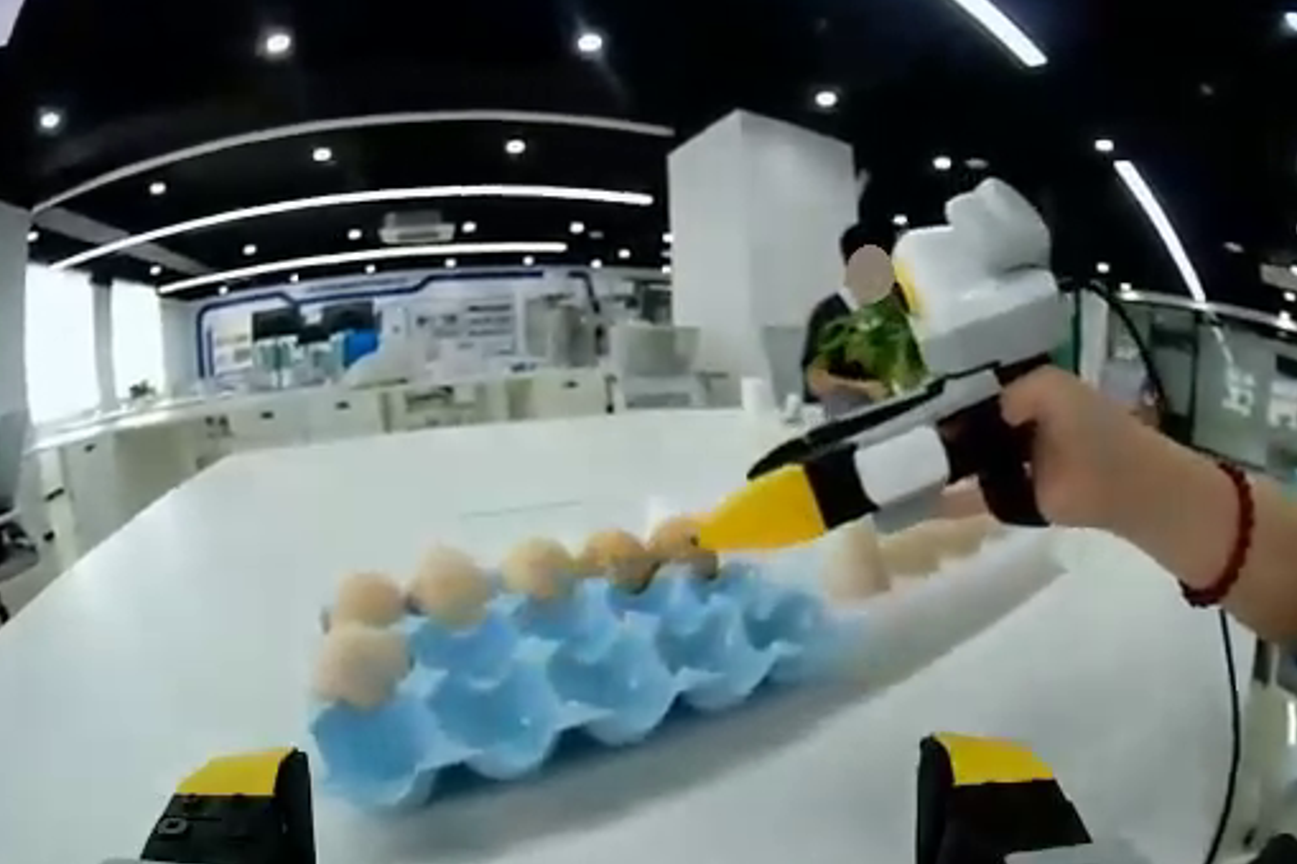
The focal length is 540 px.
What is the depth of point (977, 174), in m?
3.303
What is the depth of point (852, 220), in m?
3.404
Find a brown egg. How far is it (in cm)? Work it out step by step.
Pixel: (615, 556)
Edges: (587, 542), (653, 575)
Size in the image = sqrt((653 - 587)^2 + (575 - 542)^2) = 74 px
True size ≈ 4.1 cm
Distance = focal length * true size / size in the image = 540 * 4.1 / 74 = 29.9 cm
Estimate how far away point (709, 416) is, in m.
1.181
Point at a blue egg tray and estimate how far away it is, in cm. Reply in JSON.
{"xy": [597, 663], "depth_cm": 22.6}
